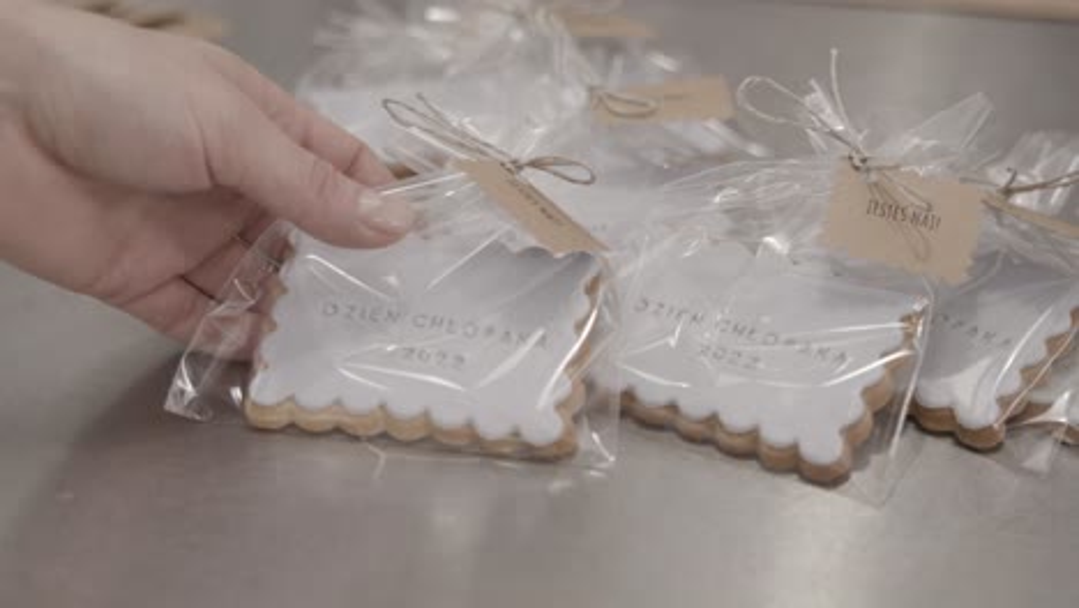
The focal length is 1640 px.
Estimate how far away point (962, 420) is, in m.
0.394
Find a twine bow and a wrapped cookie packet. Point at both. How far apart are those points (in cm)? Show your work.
Twine bow: pixel (480, 146), depth ~ 43.1 cm
Wrapped cookie packet: pixel (432, 314), depth ~ 40.6 cm
Difference in the image plane ~ 4.5 cm
Depth difference = 43.1 - 40.6 = 2.5 cm
Straight-line distance = sqrt(difference in the image plane**2 + depth difference**2) = sqrt(4.5**2 + 2.5**2) = 5.1 cm
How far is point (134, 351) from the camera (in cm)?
44.2
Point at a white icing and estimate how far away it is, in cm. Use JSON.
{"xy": [427, 332], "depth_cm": 40.3}
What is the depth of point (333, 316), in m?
0.407
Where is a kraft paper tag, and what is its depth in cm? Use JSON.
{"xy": [904, 222], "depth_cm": 40.7}
